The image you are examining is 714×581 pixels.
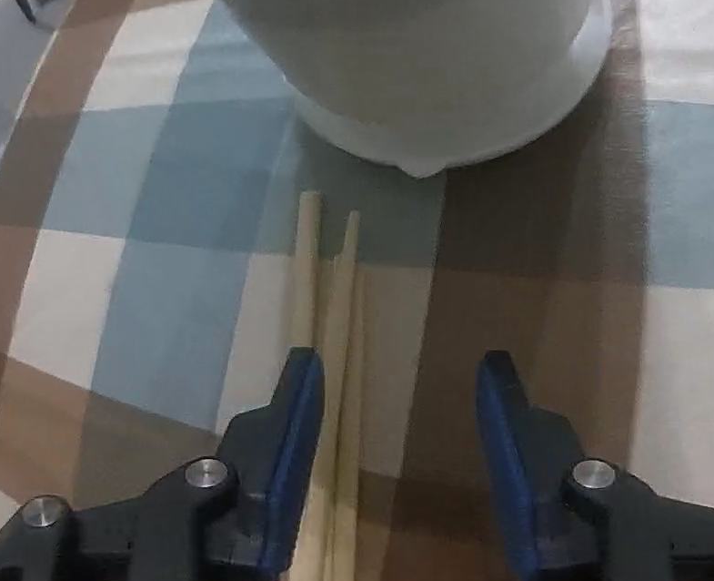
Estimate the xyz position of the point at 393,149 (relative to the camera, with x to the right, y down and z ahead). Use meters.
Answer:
(0.010, -0.041, 0.159)

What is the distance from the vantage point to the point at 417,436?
0.511 feet

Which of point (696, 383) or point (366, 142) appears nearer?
point (696, 383)

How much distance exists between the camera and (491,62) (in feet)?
0.41

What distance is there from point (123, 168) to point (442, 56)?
6.35 inches

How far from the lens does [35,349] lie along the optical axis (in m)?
0.22

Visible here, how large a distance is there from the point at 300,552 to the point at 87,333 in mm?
120

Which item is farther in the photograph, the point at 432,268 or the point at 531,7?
the point at 432,268

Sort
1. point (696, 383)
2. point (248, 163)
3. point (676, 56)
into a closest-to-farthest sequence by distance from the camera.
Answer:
point (696, 383), point (676, 56), point (248, 163)

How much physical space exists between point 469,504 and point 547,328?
5.4 centimetres

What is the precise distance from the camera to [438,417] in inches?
6.11

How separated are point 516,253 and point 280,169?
8.8 cm

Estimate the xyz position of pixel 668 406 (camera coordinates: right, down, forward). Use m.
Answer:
(0.083, 0.034, 0.134)

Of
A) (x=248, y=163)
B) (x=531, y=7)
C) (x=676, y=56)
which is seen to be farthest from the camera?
(x=248, y=163)

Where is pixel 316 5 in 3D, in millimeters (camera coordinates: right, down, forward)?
(-9, -57, 102)

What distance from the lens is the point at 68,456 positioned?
0.647 feet

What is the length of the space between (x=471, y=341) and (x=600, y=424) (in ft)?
0.14

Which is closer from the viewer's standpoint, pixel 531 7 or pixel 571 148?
pixel 531 7

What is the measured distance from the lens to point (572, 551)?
0.07 meters

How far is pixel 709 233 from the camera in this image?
0.14 metres

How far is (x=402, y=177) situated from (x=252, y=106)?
7.3 cm

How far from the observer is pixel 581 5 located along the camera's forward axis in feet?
0.42

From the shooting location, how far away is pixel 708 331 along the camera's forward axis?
5.28 inches
